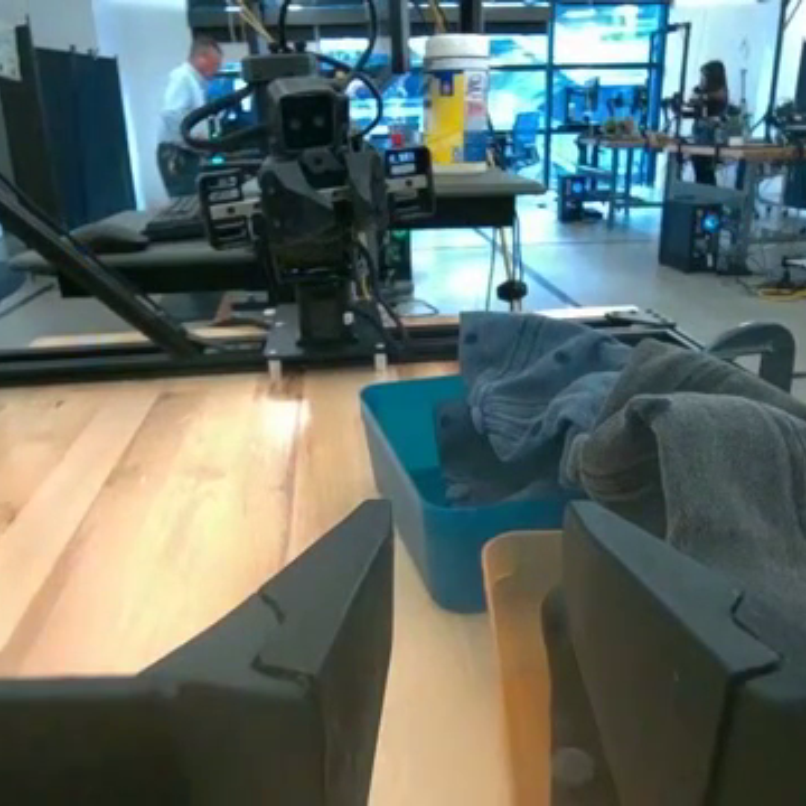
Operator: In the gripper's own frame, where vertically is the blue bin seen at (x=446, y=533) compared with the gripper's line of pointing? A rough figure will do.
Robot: down: 13 cm
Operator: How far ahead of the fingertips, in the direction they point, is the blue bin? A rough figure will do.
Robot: approximately 22 cm
